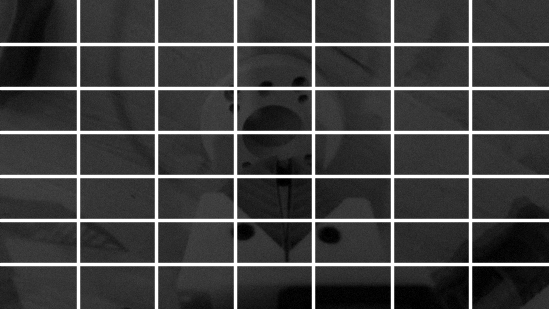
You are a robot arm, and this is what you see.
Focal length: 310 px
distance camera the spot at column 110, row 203 about 9.4 in
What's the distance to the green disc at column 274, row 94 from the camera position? about 7.0 in
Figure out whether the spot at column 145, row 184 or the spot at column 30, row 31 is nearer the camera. the spot at column 30, row 31
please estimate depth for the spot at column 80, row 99 about 7.8 in
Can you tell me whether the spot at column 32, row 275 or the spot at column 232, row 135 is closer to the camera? the spot at column 232, row 135
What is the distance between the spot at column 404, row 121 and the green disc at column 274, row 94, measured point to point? about 3.7 in
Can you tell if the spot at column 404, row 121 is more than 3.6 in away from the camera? yes
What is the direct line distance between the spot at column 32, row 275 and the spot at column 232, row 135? about 9.4 in
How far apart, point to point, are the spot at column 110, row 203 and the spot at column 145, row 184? about 1.4 in
